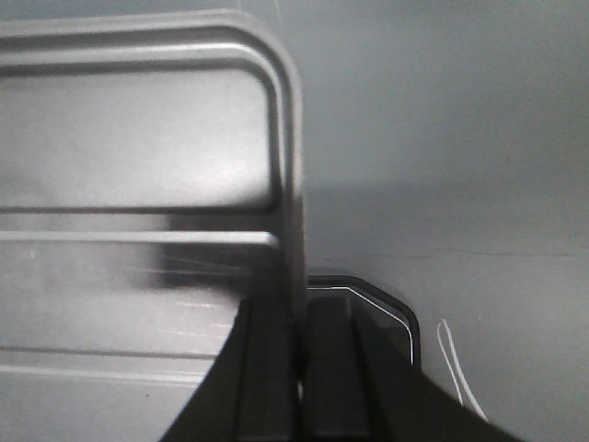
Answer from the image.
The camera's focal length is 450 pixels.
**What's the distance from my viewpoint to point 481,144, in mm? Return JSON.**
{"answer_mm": 899}

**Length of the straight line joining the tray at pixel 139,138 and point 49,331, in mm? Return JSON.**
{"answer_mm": 72}

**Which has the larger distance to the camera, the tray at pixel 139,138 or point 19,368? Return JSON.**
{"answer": "point 19,368"}

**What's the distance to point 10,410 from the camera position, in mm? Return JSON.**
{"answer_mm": 168}

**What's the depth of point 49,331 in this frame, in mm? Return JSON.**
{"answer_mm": 148}

